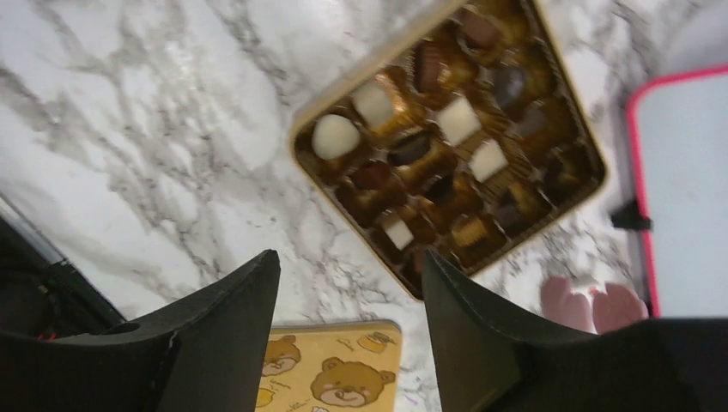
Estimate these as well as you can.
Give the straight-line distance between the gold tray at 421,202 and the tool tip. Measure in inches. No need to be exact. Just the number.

6

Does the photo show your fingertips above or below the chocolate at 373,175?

Below.

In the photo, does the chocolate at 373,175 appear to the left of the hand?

No.

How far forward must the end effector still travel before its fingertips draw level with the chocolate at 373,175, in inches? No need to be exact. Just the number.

4

